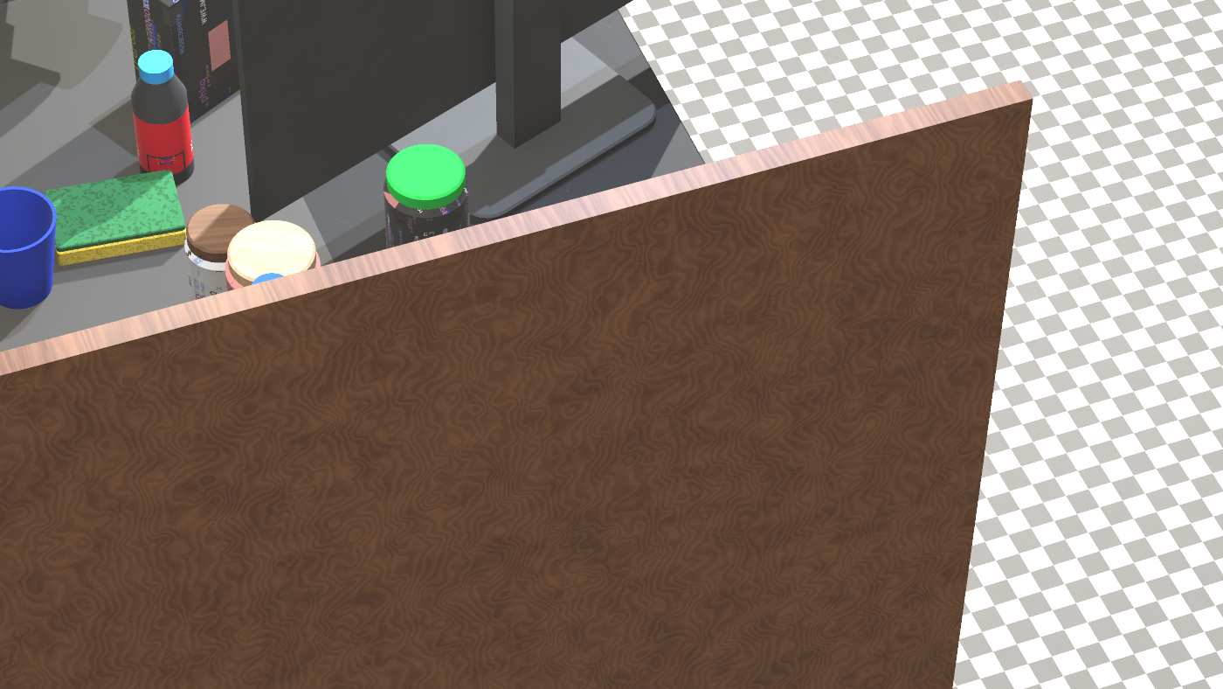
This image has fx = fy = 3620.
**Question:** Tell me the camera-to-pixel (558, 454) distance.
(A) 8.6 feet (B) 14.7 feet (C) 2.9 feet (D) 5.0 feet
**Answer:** (A) 8.6 feet

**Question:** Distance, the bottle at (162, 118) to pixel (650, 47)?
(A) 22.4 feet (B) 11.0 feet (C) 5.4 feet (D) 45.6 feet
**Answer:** (C) 5.4 feet

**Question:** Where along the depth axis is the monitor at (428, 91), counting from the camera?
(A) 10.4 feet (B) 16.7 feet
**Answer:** (A) 10.4 feet

